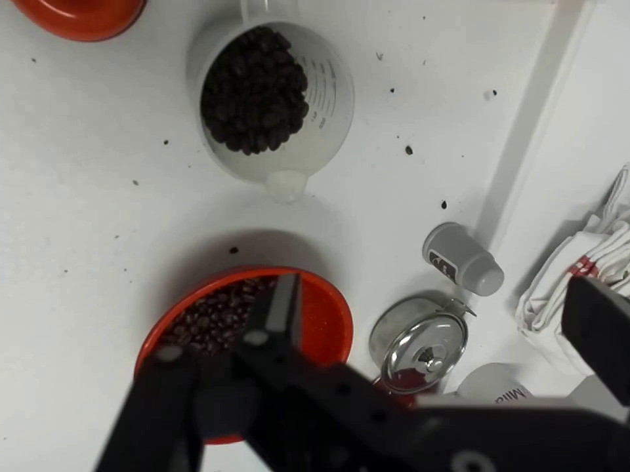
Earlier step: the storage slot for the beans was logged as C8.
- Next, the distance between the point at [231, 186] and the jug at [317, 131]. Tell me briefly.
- Somewhere around 3.6 inches.
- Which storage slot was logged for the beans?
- The beans' storage slot was logged as C8.
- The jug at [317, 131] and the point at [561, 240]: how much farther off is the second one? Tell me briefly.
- Close to 9.9 inches.
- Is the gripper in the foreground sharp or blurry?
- Blurry
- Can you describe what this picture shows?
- A dark gripper reaches over a red bowl of coffee beans on a white surface, near a measuring jug holding more beans, a small metal pot, a grey capsule-shaped item and a white cloth.
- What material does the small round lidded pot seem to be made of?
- Shiny metal, with a see-through lid
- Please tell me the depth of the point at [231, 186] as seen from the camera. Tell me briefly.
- Depth: 13.5 inches.
